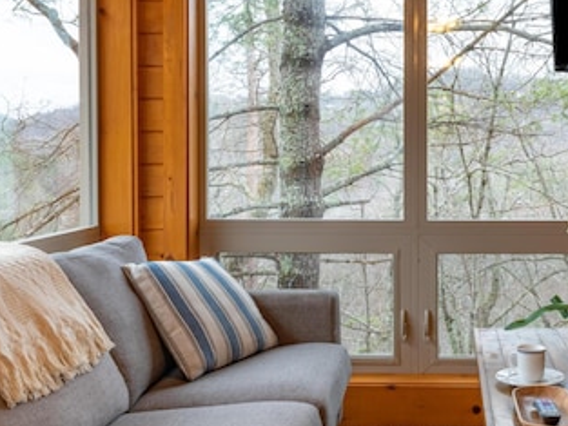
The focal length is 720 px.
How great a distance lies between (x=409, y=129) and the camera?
3141 mm

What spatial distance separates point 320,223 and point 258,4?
1029 mm

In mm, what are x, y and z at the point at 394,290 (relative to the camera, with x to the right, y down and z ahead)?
(498, 349, 3216)

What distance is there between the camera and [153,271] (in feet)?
8.34

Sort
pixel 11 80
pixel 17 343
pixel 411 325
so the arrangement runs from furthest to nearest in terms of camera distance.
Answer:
pixel 411 325 > pixel 11 80 > pixel 17 343

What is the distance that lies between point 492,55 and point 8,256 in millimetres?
2088

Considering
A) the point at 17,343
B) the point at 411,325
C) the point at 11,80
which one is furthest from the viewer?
the point at 411,325

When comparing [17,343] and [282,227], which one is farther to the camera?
[282,227]

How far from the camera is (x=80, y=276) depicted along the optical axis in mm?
2292

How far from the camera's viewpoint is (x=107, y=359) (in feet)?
7.06

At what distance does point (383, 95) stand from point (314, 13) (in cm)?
48

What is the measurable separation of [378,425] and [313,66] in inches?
63.4

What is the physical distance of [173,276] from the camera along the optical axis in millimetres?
2547

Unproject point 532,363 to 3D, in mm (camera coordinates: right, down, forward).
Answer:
(703, 429, 1986)

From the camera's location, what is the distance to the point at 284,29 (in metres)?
3.26

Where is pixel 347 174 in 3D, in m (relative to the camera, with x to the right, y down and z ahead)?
(0.29, -0.17, 3.24)

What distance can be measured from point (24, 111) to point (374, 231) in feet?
4.81

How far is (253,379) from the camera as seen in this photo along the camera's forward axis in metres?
2.29

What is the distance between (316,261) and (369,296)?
28cm

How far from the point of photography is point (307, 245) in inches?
128

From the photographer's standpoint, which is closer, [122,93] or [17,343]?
[17,343]

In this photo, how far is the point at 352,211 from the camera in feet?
10.6
